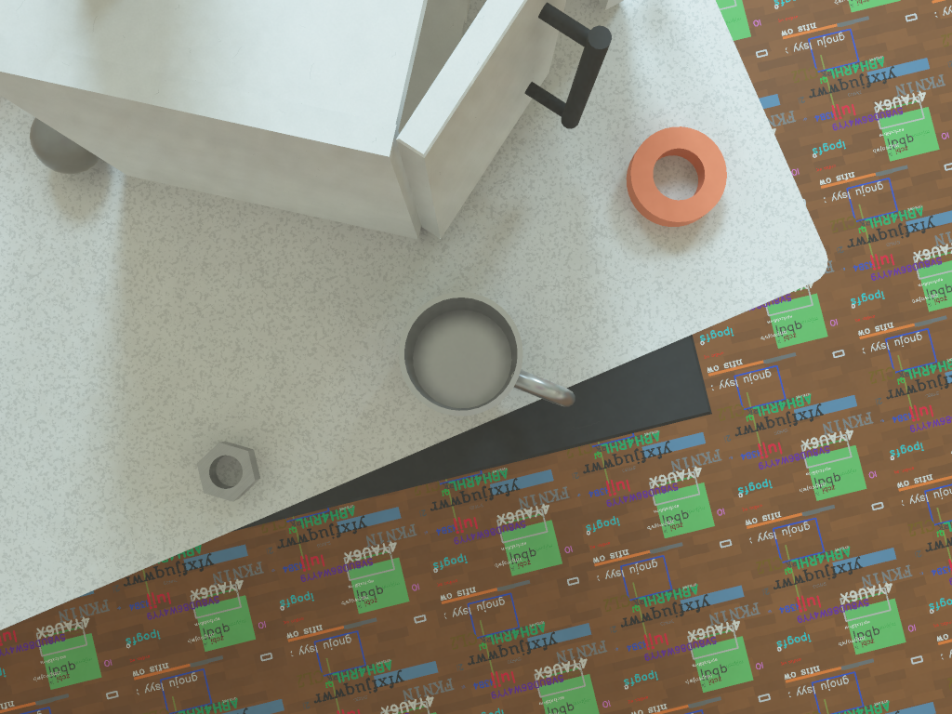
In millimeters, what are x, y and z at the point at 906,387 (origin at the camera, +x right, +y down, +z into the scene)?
(558, 39, 1349)

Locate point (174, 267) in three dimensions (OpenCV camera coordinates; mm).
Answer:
(-190, -56, 655)

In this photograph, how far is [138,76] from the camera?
16.80 inches

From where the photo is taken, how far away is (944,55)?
1364mm

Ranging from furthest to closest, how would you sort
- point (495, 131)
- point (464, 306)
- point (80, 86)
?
point (464, 306), point (495, 131), point (80, 86)

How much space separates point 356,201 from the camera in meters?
0.559

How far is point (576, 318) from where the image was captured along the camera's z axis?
65.5 cm

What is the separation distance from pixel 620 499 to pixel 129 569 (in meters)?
0.804

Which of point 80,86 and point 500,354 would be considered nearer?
point 80,86

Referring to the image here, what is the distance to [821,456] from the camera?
1.345 metres

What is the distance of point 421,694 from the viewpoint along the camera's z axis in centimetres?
133.3

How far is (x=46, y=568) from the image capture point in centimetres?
64.8

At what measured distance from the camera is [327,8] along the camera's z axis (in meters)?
0.429

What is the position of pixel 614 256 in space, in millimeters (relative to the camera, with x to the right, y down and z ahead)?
(88, -64, 656)

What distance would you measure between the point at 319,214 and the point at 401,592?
798 mm

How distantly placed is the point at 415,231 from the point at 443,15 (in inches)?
5.53

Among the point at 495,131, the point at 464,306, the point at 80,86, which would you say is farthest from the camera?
the point at 464,306

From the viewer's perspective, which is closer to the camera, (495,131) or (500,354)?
(495,131)

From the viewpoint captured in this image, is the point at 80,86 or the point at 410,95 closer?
the point at 80,86

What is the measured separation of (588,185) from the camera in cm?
65.8

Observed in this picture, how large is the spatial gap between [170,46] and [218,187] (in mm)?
197

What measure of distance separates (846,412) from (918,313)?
0.521 feet

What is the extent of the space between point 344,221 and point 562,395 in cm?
18.1
